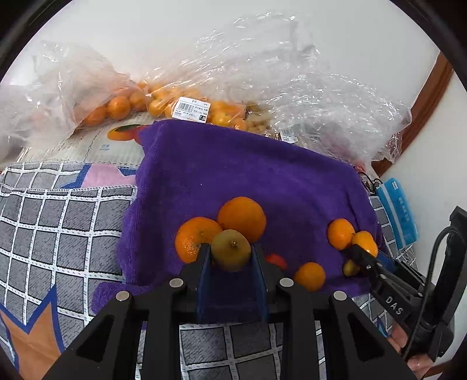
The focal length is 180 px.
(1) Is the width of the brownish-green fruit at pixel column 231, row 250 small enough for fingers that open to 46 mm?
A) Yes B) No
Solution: A
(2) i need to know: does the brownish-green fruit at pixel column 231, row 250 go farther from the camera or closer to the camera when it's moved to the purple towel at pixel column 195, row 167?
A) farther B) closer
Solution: A
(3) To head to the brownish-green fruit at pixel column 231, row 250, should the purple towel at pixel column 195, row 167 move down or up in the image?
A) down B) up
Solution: A
